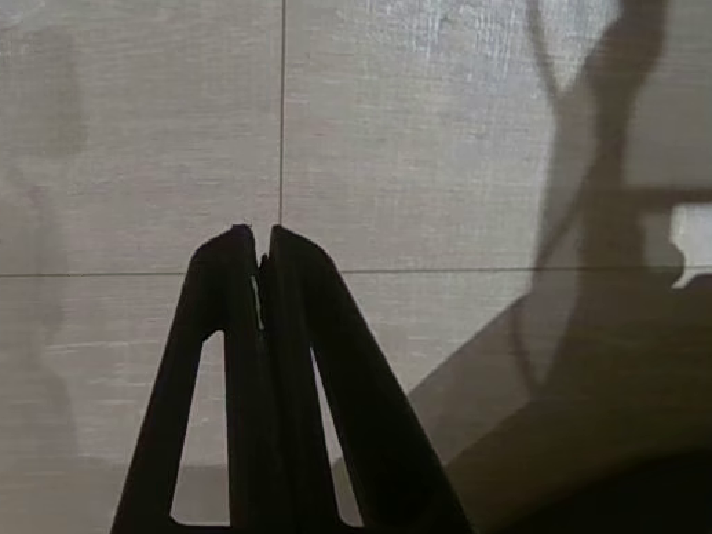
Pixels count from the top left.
What's the z-distance of the point at (124, 351) from the camera (centimeters)? 47.2cm.
Distance of the point at (696, 453) from the lens (centimeters)? 54.4cm.
Compare the depth of the point at (451, 278) and the point at (83, 87); which is closer to the camera? The point at (83, 87).
Tell me the distance between the camera and the point at (69, 25). Answer in centimeters. 41.2cm.
Depth to the point at (360, 90), please. Answer in centimeters. 44.6cm.
How far does the camera sit from the point at (139, 157) (centimeters)? 43.9cm.
What's the distance between the point at (139, 157) and the point at (451, 278) (centimeters)? 17.4cm.
